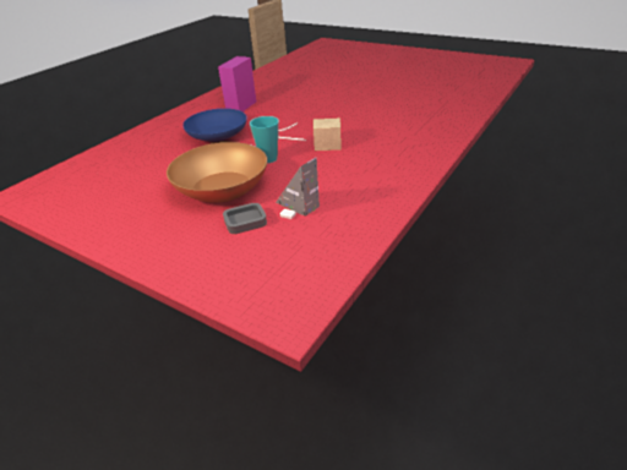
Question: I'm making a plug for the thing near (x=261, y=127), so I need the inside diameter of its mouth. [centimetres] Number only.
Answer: 7.3

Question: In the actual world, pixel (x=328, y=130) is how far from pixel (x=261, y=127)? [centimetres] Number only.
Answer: 20.2

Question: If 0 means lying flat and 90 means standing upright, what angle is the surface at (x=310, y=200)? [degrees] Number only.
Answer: 90

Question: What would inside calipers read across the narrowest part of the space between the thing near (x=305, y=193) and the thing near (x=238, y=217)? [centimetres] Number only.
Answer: 5.0

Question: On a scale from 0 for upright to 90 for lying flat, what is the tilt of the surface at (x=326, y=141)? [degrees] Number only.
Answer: 0

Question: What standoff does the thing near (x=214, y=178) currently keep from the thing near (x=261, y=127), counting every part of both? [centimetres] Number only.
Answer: 2.3

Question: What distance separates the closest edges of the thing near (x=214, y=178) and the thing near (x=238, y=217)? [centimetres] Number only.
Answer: 3.4

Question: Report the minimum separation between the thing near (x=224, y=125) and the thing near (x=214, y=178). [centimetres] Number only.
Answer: 10.9

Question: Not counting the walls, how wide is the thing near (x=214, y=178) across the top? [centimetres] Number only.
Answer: 24.9

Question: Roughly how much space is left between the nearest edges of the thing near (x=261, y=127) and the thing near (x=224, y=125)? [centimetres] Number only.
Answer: 12.3

